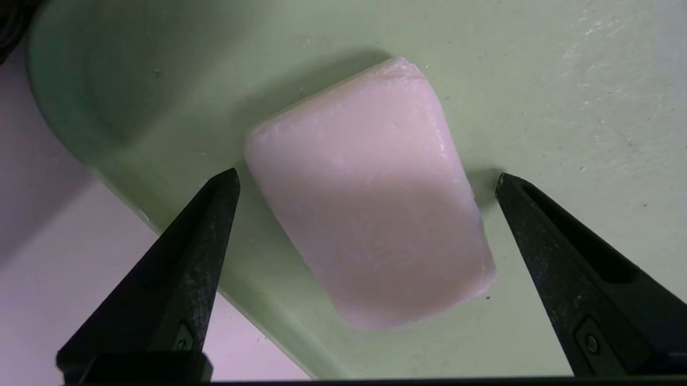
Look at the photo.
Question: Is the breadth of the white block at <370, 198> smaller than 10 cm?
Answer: yes

